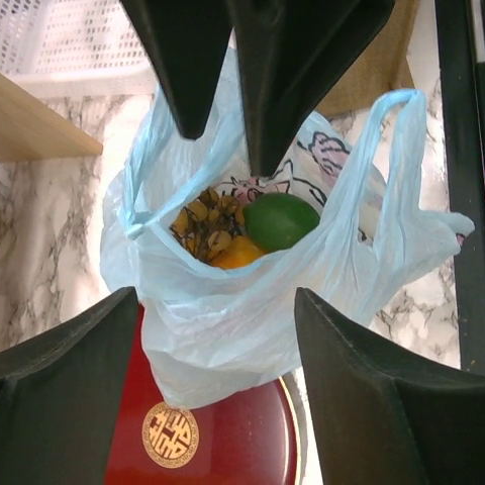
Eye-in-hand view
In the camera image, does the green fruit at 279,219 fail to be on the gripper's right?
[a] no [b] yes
a
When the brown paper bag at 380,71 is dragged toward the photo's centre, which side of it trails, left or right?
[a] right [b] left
a
